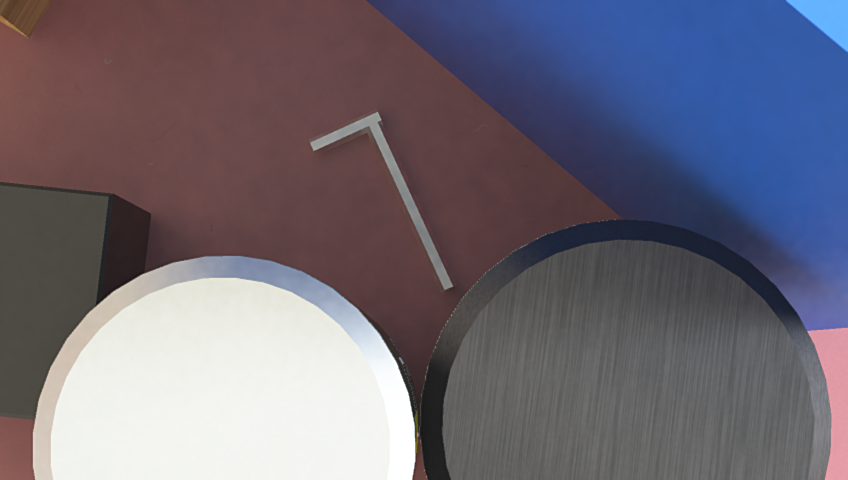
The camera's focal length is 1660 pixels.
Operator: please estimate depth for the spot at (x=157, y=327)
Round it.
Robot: 28 centimeters
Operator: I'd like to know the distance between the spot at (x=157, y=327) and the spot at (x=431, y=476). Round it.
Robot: 6 centimeters
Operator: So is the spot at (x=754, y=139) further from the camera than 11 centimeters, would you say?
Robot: yes
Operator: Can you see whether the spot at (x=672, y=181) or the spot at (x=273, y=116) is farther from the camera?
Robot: the spot at (x=273, y=116)
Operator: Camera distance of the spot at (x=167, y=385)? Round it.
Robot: 28 centimeters
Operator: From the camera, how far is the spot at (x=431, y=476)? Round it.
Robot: 30 centimeters
